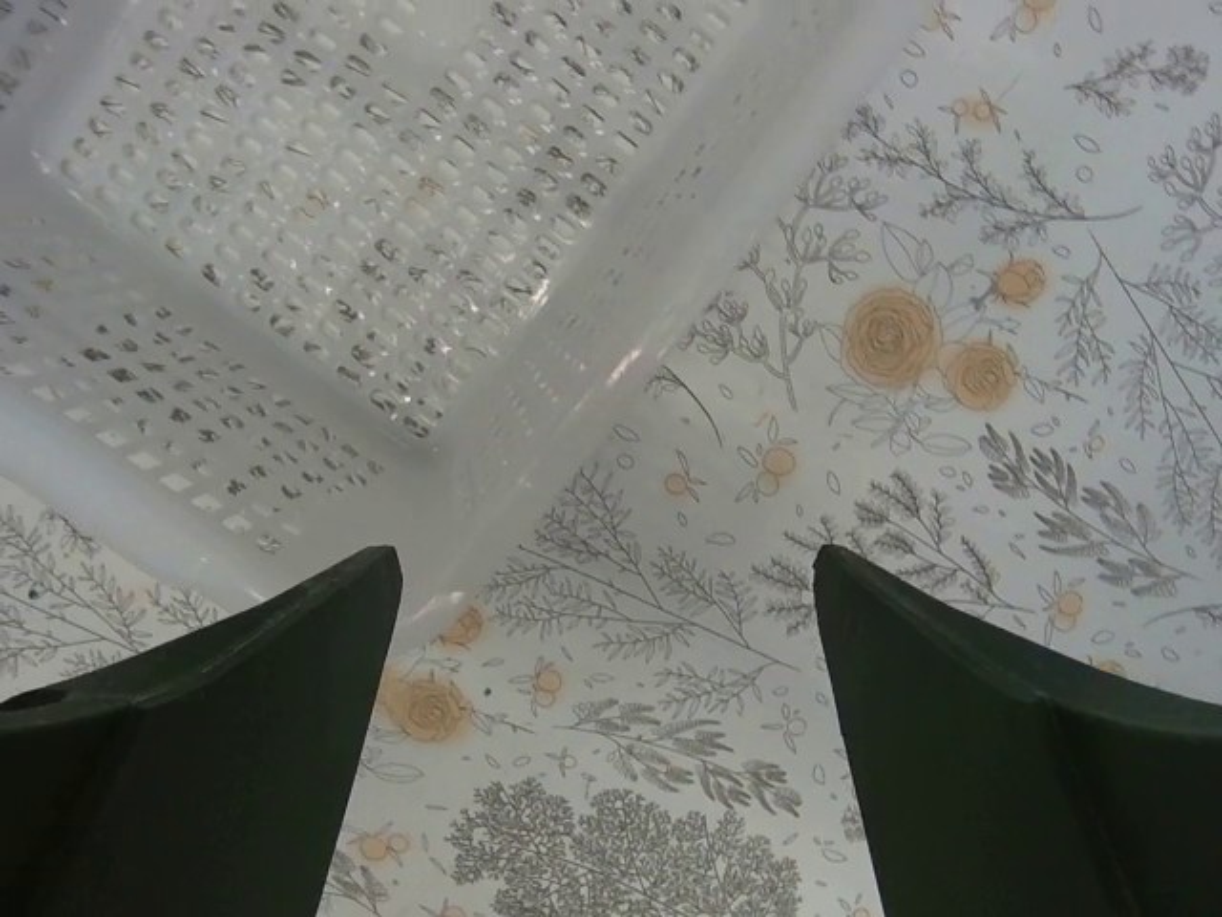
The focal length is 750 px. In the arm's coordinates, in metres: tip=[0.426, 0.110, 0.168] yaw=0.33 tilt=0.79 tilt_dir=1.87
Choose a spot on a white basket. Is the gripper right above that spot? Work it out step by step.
White basket: pixel (346, 258)
Spot straight below the gripper: (599, 483)
Gap right in the image: about -0.097 m
Gap up in the image: about 0.088 m
Image right, in the arm's axes = (cos(yaw), sin(yaw)) = (cos(0.33), sin(0.33)) = (0.946, 0.324)
Image up, in the arm's axes = (-sin(yaw), cos(yaw)) = (-0.324, 0.946)
Move = gap right * image right + gap up * image up = -0.097 * (0.946, 0.324) + 0.088 * (-0.324, 0.946) = (-0.120, 0.052) m
Goal = tip + move = (0.426, 0.110) + (-0.120, 0.052) = (0.306, 0.162) m
Length of the move = sqrt((-0.120)^2 + 0.052^2) = 0.131 m
Lined up (within 0.02 m)? 0.131 >= 0.02, so no
